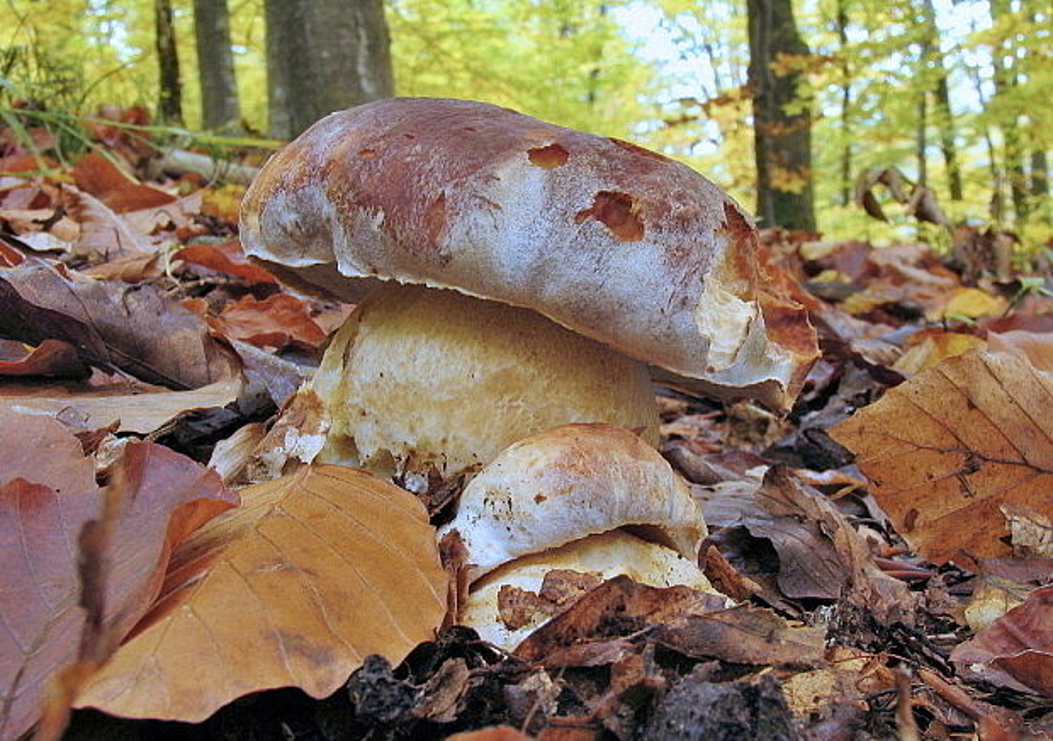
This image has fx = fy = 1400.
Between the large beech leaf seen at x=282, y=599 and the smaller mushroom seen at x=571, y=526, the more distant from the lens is the smaller mushroom.
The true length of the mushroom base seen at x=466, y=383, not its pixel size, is 7.6 centimeters.
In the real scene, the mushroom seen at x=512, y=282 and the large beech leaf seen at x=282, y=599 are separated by 8.3 centimeters, point to point.
